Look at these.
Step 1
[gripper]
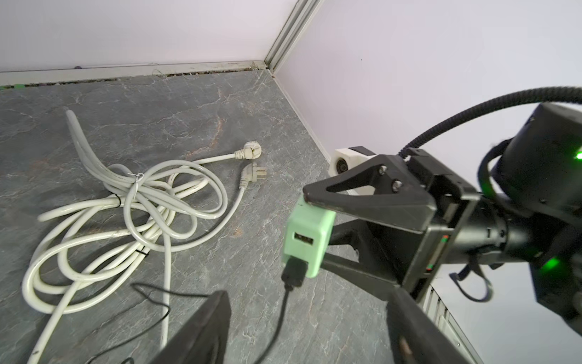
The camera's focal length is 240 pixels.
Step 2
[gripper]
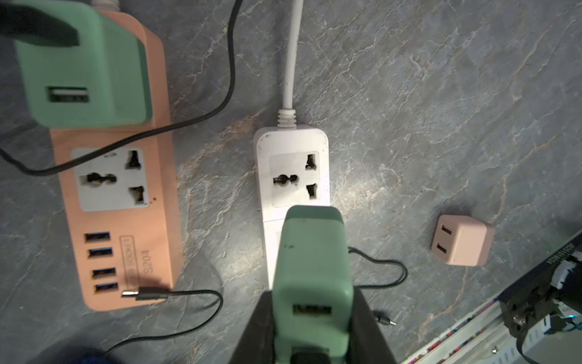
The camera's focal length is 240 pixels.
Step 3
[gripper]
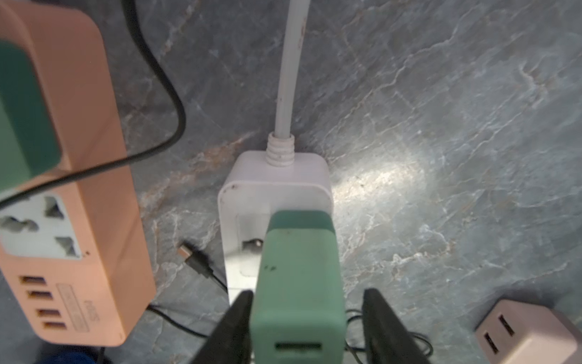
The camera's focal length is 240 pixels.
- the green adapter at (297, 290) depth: 6.7 cm
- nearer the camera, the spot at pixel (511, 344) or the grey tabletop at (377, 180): the grey tabletop at (377, 180)
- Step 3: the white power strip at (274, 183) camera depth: 9.6 cm
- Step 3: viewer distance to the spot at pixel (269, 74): 10.6 cm
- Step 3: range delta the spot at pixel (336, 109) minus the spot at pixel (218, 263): -4.5 cm
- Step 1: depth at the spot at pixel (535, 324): 52.4 cm
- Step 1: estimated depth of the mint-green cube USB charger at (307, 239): 14.5 cm
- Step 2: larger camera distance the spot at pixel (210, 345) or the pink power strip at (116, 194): the spot at pixel (210, 345)
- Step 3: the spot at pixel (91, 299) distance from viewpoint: 12.9 cm
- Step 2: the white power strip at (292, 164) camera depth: 15.7 cm
